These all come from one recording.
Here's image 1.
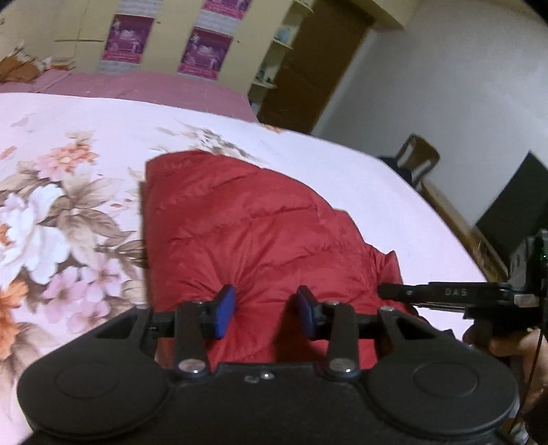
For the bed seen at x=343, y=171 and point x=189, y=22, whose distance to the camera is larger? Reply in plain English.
My answer is point x=189, y=22.
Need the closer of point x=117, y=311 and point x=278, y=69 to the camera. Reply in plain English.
Point x=117, y=311 is closest.
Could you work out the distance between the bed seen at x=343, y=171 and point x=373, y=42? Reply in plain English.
Best guess: 289.1 cm.
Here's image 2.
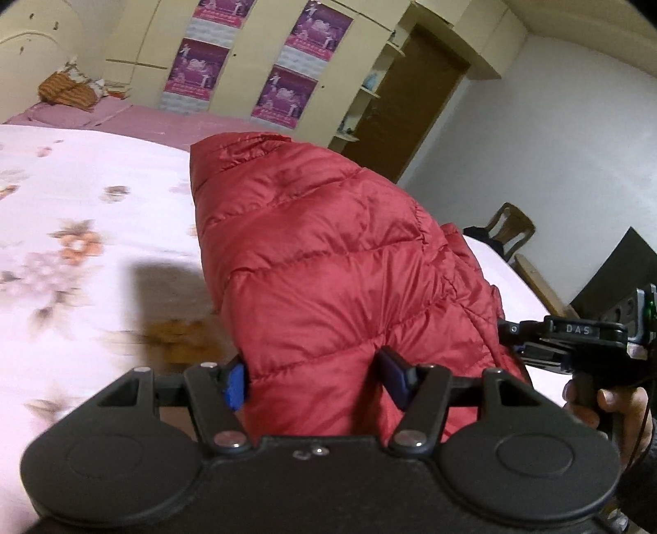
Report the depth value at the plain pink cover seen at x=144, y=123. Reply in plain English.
I'd estimate 122.6 cm.
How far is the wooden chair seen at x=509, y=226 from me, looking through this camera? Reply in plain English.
That's 211.8 cm.
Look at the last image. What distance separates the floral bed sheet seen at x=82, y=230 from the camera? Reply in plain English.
Its depth is about 26.5 cm.
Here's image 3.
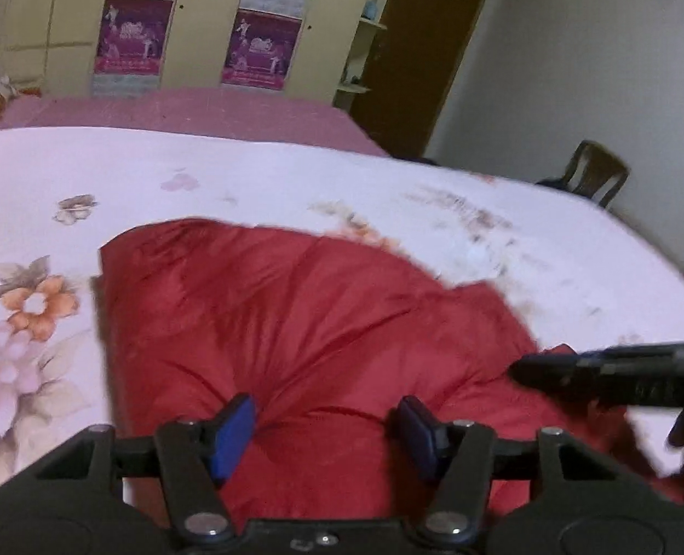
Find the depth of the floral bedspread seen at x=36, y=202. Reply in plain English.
27.9 cm or so.
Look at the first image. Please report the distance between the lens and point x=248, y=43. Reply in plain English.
About 181.7 cm from the camera.
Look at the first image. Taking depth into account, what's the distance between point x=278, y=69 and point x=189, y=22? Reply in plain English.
Approximately 117.3 cm.
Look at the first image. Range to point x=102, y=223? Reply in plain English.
The camera is 22.0 cm from point x=102, y=223.
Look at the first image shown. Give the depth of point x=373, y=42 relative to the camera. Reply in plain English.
222.8 cm from the camera.
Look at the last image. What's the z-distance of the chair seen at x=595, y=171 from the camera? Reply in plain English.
Its depth is about 204.8 cm.
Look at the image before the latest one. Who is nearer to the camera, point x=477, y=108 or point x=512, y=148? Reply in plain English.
point x=512, y=148
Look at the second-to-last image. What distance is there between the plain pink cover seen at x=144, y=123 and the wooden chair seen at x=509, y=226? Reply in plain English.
Estimated: 259.7 cm.
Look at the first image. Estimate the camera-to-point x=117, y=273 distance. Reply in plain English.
Around 19.4 cm.
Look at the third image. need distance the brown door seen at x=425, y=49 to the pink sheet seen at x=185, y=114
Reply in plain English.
~218.6 cm
